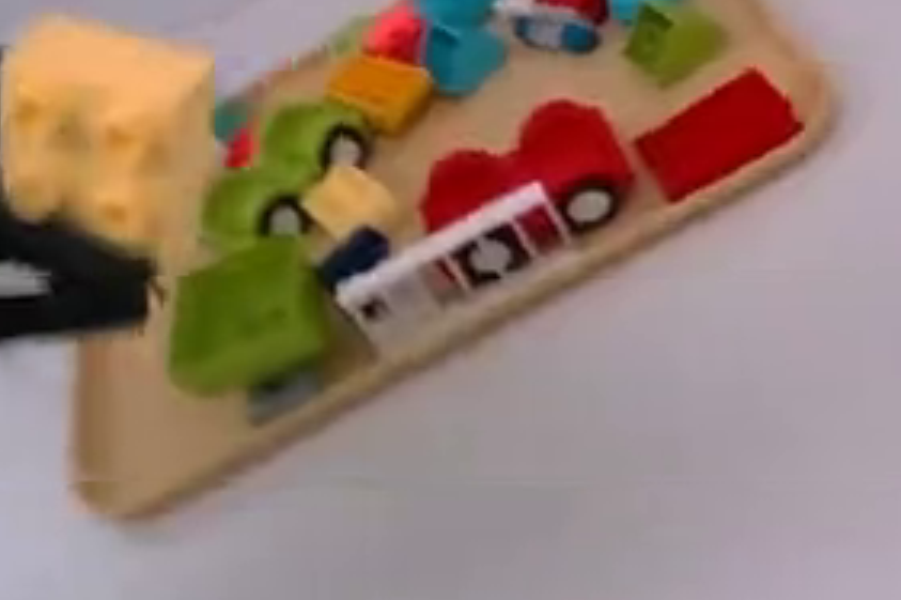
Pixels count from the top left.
In this photo, with respect to the green box at [251, 309], does the small yellow block at [389, 91] appear left or right? right
Does the green box at [251, 309] measure over 100 millimetres across? no
Vertically in the frame, which direction is the green box at [251, 309] from the small yellow block at [389, 91]: down or up? down
